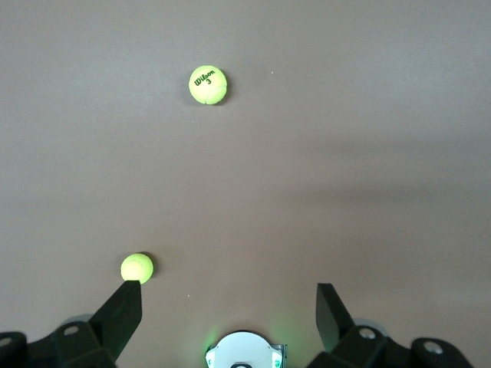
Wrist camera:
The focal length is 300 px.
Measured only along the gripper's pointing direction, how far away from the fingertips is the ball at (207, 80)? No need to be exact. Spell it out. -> three hundred seventy-six millimetres
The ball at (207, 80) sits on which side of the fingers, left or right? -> left
